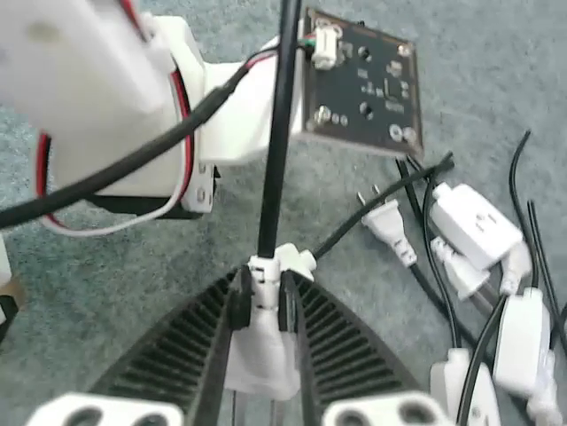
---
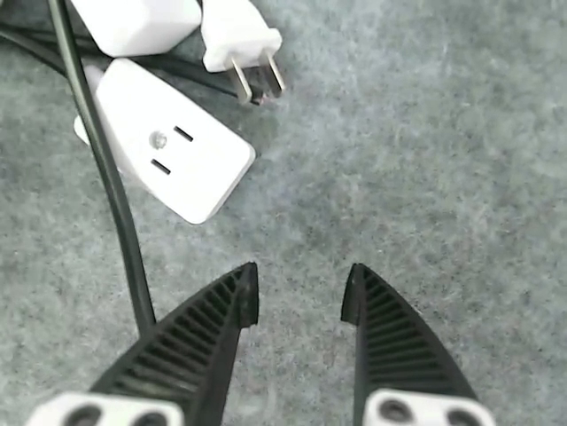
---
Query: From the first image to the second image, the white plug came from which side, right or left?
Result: Right.
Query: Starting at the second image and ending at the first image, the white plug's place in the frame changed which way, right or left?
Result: Right.
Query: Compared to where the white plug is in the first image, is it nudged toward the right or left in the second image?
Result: Left.
